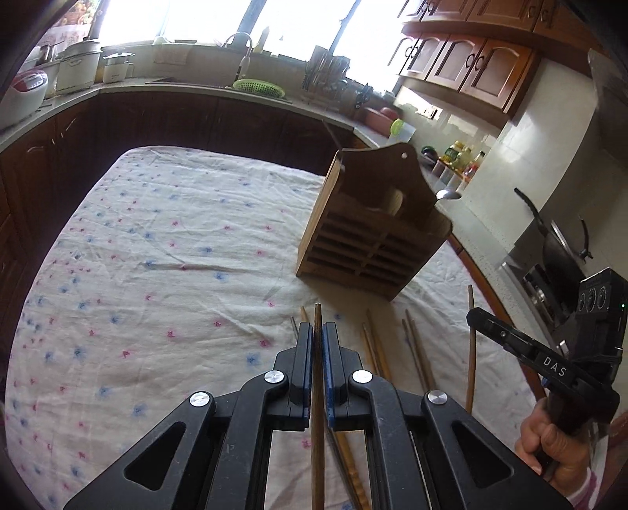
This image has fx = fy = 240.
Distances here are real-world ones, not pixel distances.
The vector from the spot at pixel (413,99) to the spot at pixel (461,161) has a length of 91 cm.
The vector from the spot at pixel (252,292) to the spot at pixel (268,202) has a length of 21 cm.
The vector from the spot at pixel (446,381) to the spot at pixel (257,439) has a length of 34 cm.
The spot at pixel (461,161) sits 118 cm from the camera.
